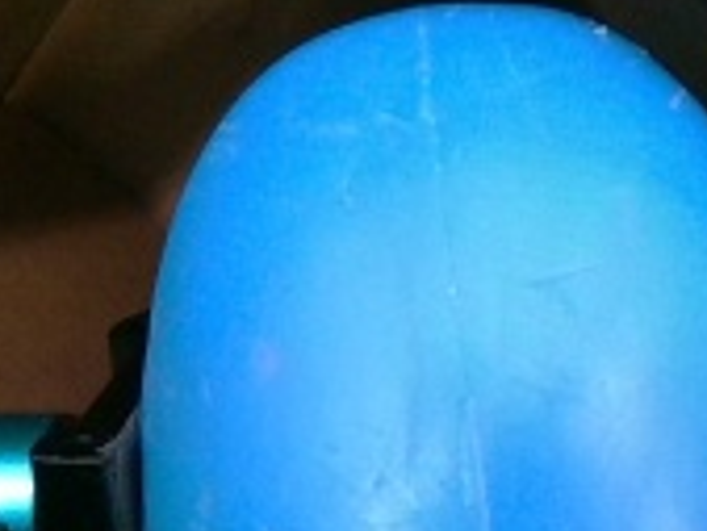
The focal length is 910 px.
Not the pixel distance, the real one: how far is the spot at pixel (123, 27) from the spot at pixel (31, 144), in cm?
3.3 centimeters
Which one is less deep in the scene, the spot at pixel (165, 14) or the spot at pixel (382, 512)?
The spot at pixel (382, 512)
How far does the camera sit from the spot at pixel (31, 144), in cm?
19.8 centimeters
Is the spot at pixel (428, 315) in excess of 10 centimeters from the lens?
No
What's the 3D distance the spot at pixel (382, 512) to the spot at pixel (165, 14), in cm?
16.3 centimeters
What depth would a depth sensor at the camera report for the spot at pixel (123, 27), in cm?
20.7 centimeters
